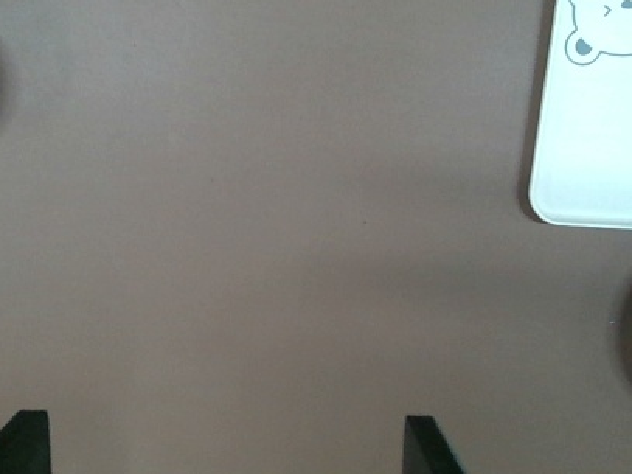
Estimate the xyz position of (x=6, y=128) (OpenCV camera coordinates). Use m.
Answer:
(-0.302, -0.106, 0.560)

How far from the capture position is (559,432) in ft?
2.220

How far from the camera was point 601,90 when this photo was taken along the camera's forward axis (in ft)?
1.957

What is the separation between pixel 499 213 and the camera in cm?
61.8

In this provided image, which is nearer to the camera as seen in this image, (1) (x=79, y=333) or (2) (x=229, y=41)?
(2) (x=229, y=41)

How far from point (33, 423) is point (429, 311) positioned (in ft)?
1.740

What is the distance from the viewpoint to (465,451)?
673 mm

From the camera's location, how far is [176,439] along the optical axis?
644mm

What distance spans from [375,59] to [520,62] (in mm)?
140

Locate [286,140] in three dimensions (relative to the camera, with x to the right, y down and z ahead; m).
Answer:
(-0.030, -0.094, 0.585)

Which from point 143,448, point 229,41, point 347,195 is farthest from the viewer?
point 143,448

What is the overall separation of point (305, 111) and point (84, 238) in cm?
25.4

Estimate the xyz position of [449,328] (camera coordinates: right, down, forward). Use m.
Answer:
(0.137, 0.095, 0.641)

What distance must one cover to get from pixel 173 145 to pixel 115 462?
0.351 metres

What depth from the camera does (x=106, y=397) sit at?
24.74 inches

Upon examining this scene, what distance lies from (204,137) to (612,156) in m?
0.401

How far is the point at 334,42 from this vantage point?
568 millimetres

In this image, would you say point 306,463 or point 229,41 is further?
point 306,463

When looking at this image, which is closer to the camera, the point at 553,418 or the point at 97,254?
the point at 97,254

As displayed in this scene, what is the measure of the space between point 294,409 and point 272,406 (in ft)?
0.077

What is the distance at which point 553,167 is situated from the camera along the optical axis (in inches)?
23.99

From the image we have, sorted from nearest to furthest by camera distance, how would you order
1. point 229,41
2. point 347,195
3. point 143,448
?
1. point 229,41
2. point 347,195
3. point 143,448

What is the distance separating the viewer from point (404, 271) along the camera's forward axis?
2.045 feet
